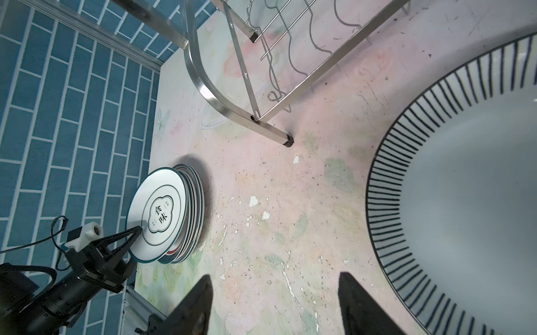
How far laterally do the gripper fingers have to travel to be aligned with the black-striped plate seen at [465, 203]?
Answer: right 15.6 centimeters
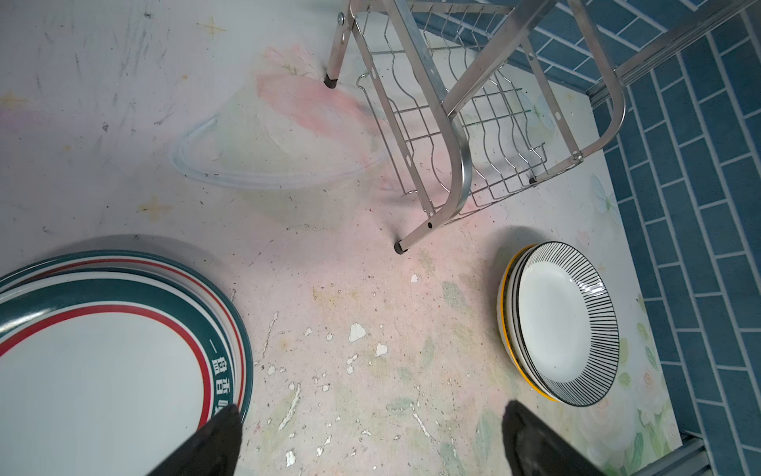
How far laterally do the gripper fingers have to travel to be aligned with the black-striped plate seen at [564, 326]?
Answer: right 28.7 centimeters
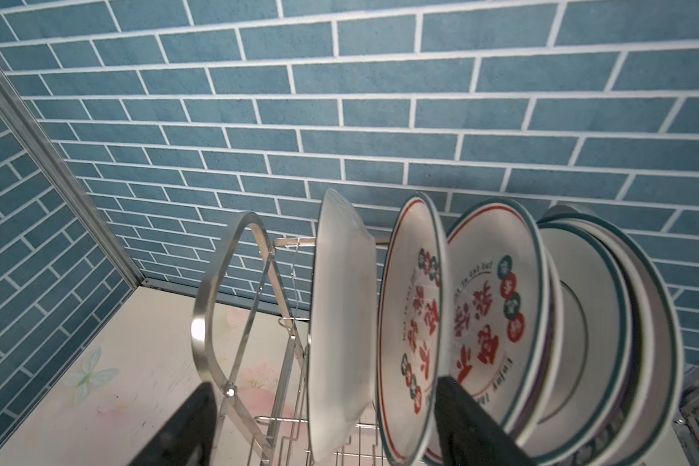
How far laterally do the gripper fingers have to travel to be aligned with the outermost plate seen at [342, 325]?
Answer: right 1.4 centimeters
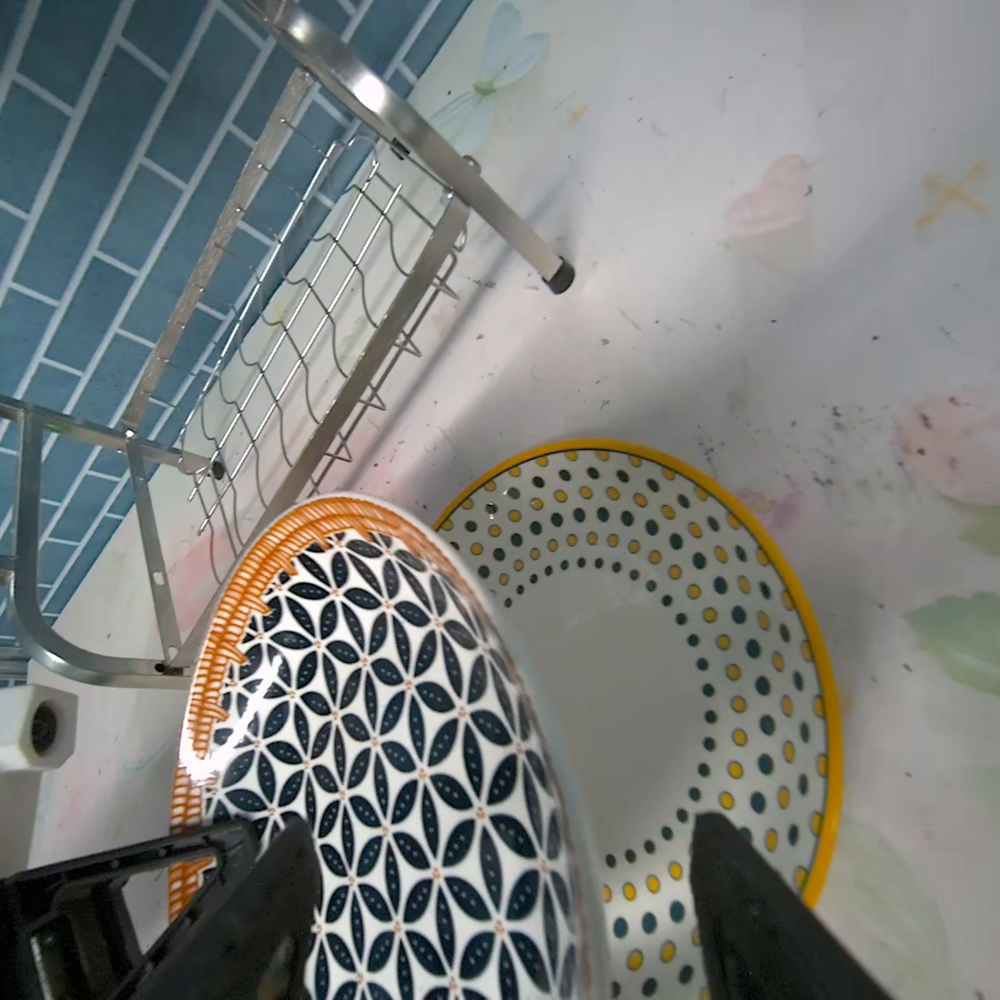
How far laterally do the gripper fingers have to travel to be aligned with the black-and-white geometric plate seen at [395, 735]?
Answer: left 3.6 centimeters
